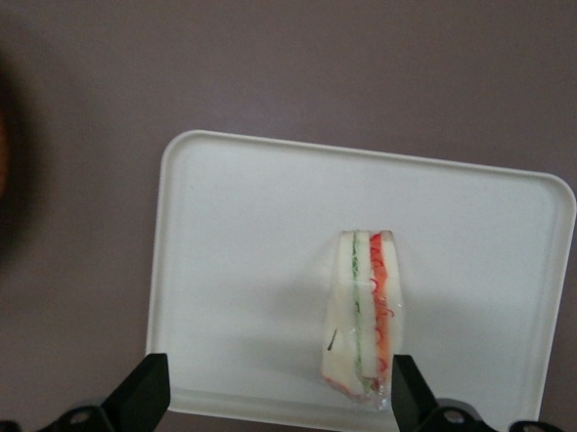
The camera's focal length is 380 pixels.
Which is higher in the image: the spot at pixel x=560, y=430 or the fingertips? The fingertips.
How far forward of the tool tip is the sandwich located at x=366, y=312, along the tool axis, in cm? 14.7cm.
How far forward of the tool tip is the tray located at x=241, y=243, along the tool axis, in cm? 19.7cm.
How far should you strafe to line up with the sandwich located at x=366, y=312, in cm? 5.8cm right.
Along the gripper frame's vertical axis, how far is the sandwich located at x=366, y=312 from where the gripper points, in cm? 3.3cm down.
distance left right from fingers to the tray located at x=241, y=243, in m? 0.053m left.
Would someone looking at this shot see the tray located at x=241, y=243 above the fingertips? Yes.
